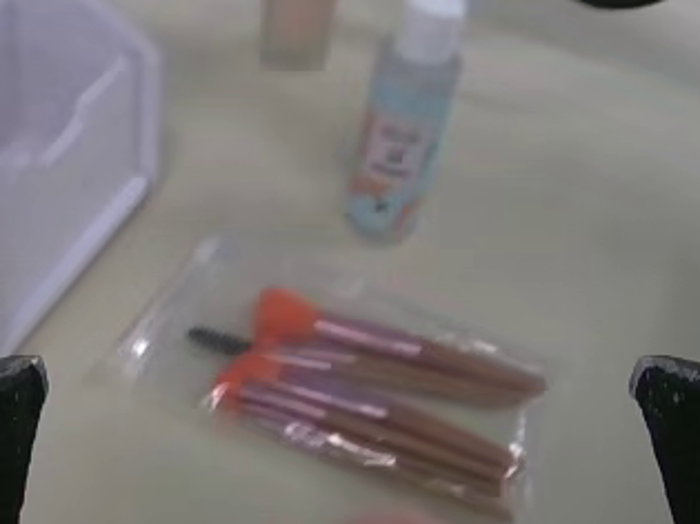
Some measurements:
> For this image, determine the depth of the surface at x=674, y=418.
94 mm.
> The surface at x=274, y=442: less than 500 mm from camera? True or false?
True.
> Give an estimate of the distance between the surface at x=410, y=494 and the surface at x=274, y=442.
48 mm.
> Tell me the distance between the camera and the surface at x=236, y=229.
374 mm.
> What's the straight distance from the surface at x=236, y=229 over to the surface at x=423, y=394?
112 mm.
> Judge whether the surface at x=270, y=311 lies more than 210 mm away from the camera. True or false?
True.
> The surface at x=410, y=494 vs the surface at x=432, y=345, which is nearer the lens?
The surface at x=410, y=494.
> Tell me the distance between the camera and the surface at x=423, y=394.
318 mm.
